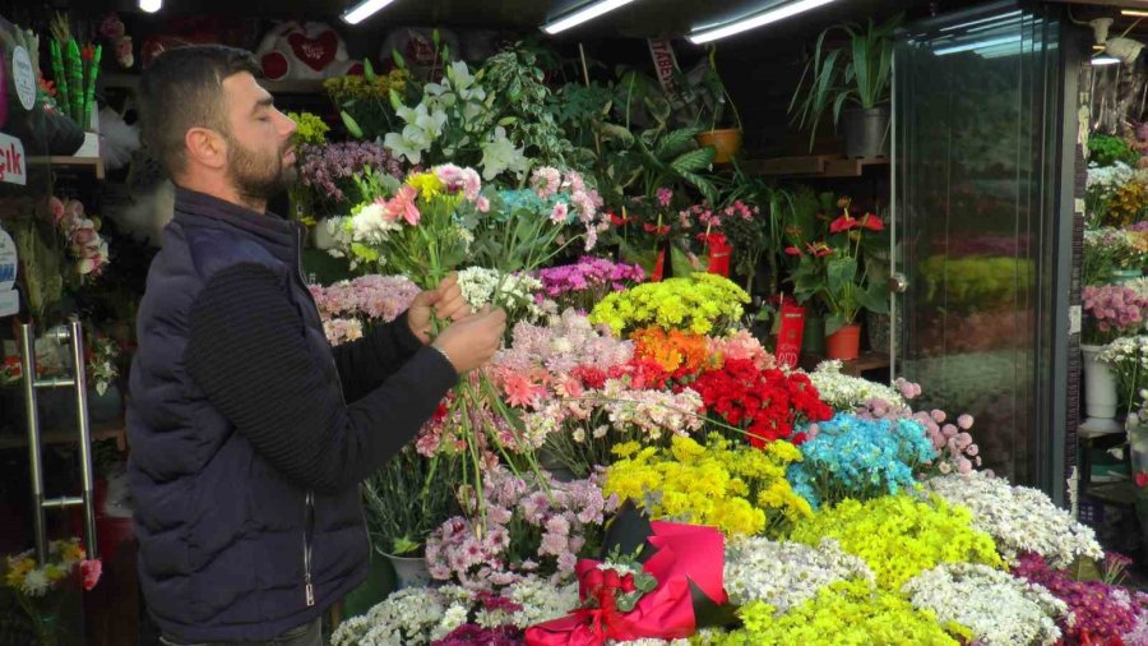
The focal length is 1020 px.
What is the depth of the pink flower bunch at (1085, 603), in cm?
226.6
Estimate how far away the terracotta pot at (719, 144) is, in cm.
495.7
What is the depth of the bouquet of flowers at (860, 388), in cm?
325.4
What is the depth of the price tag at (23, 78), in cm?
204.9
